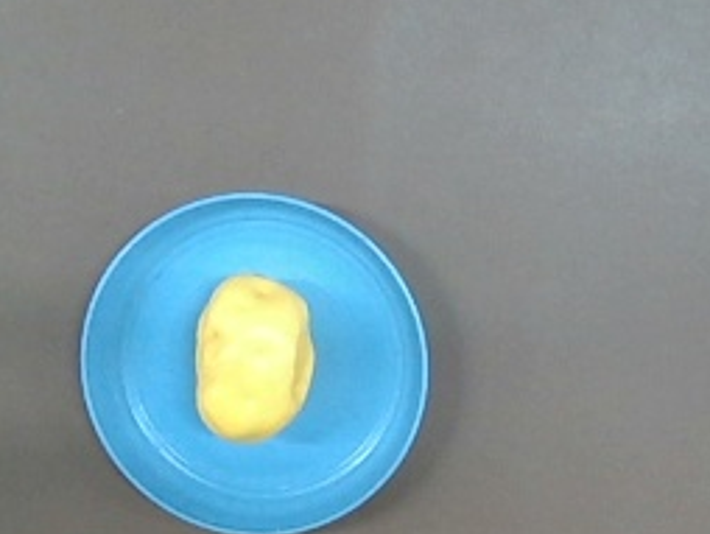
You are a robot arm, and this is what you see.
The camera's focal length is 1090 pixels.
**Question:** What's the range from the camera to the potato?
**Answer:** 589 millimetres

